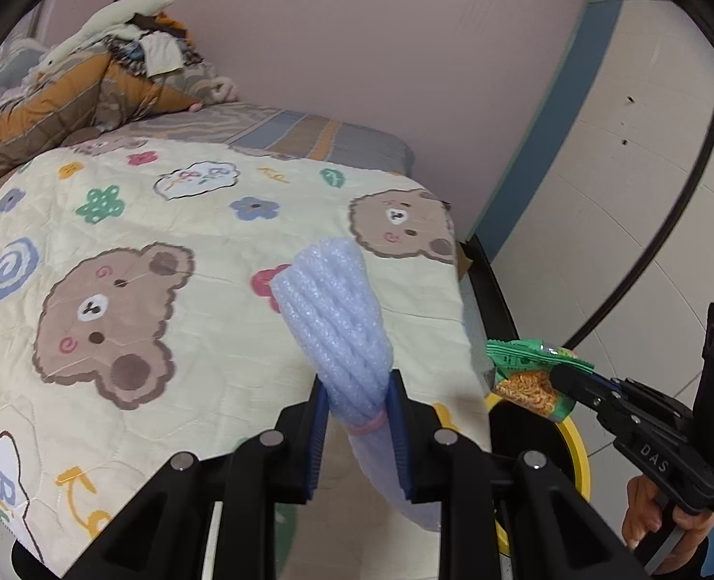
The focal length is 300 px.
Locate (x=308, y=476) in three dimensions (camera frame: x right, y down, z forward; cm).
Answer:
(-1.3, 4.8, 6.5)

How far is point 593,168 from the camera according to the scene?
2.703 feet

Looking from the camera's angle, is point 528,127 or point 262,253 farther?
point 528,127

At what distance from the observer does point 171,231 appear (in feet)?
1.135

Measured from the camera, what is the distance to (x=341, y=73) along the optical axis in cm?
129.2

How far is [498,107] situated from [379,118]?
69.0 centimetres

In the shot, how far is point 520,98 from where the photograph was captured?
1229 mm

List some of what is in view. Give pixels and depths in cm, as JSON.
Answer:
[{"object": "bear-print quilt", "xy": [163, 271], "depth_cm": 29.2}]

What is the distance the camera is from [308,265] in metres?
0.119

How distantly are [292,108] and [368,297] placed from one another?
171.5 cm

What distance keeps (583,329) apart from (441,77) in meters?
1.391

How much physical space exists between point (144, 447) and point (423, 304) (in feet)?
1.114

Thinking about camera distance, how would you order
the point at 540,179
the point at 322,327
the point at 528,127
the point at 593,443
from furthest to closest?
the point at 528,127, the point at 540,179, the point at 593,443, the point at 322,327

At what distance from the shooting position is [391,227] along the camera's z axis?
471 mm

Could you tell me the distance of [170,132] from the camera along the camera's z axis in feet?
2.623

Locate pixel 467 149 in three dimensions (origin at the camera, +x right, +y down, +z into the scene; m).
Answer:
(0.632, -0.822, 1.501)

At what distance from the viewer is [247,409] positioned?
21.0 centimetres

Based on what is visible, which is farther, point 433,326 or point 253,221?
point 253,221
